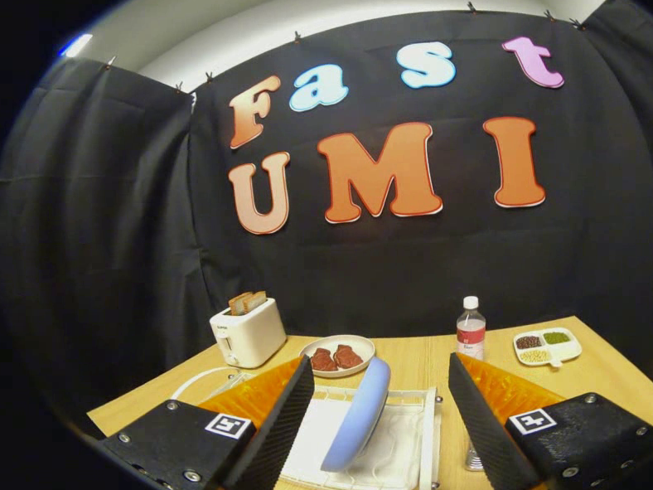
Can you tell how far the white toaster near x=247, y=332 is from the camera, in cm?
The white toaster near x=247, y=332 sits about 60.7 centimetres away.

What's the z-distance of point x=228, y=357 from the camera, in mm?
Maybe 594 millimetres.

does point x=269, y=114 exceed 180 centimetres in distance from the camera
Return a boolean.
False

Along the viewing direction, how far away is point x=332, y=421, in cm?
Point x=332, y=421 sits about 37.7 centimetres away.

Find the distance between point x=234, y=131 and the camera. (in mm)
It's roughly 948 millimetres from the lens.

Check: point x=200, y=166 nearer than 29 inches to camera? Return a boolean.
False

